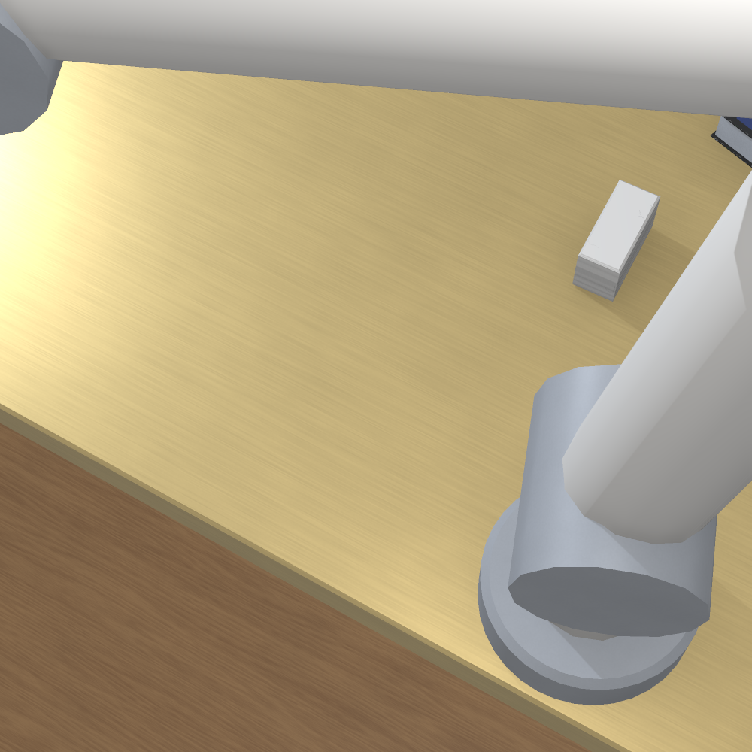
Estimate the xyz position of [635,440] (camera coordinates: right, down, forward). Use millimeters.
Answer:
(89, 22, 512)

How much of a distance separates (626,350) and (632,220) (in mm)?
68

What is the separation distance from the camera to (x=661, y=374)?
47.9 cm

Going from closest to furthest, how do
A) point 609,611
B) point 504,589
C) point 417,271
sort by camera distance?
point 609,611
point 504,589
point 417,271

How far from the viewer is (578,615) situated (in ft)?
2.02

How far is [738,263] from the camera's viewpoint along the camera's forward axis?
1.367 ft

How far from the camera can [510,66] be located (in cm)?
37.5

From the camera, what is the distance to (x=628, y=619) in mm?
609

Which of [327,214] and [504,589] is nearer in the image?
[504,589]

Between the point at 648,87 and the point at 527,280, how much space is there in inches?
17.68

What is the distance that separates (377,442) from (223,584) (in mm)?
775

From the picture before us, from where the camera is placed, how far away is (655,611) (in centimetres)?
59.5

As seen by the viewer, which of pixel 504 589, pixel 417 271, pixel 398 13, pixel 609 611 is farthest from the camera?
pixel 417 271

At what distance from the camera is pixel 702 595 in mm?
575

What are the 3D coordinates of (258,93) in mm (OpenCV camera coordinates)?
(-68, -164, 868)

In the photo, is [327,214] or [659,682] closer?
[659,682]

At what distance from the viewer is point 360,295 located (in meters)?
0.81

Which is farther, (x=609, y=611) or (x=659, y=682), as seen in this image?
(x=659, y=682)

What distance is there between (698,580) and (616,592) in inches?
1.26

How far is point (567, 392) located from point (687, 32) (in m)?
0.28

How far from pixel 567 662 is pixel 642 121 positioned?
0.33 m

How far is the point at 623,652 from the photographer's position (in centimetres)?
67.9

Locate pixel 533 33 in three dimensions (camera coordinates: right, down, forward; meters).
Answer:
(0.038, -0.083, 0.364)
